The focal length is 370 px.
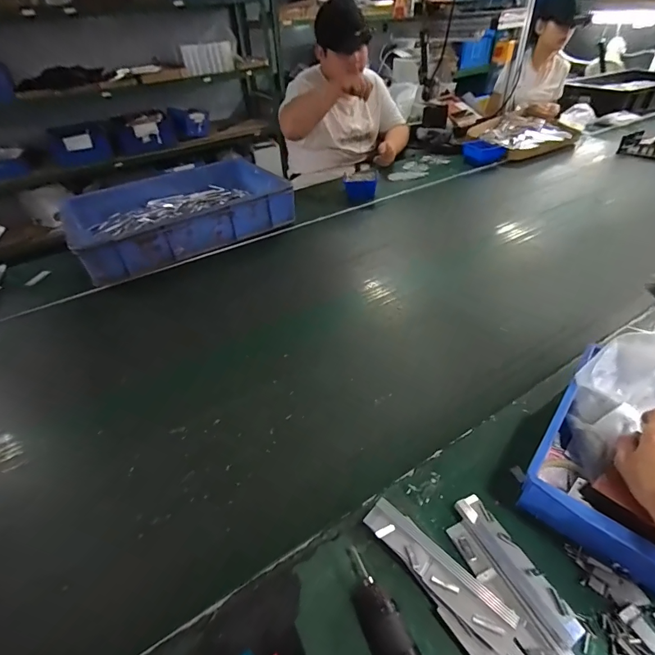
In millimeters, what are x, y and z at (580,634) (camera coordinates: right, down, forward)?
(259, 314, 375)

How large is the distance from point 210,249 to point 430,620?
3.102 feet

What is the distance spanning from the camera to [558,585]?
0.416 m

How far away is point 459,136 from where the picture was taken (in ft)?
5.225

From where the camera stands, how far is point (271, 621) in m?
0.393

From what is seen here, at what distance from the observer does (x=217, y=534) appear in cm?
48.1

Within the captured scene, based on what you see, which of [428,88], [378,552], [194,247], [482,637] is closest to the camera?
[482,637]

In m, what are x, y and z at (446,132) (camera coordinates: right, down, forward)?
(0.525, -0.856, 1.613)

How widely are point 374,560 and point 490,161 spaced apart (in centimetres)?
152.7

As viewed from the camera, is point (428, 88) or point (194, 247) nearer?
point (194, 247)

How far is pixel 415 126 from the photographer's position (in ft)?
5.429

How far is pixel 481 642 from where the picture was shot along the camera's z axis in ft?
1.205

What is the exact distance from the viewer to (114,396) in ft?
2.333

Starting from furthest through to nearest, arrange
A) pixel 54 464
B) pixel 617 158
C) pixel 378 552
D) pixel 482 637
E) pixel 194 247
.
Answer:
pixel 617 158
pixel 194 247
pixel 54 464
pixel 378 552
pixel 482 637

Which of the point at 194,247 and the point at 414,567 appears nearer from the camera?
the point at 414,567

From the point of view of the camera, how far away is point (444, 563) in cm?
42.0

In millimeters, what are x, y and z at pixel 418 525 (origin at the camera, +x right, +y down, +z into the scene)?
(114, 250, 462)

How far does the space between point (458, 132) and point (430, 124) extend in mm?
132

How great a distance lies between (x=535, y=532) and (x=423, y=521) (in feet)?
0.451

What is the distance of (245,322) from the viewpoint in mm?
923

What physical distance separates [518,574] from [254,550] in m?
0.317

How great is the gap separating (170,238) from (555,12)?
2001mm

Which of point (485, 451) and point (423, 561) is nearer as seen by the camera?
point (423, 561)
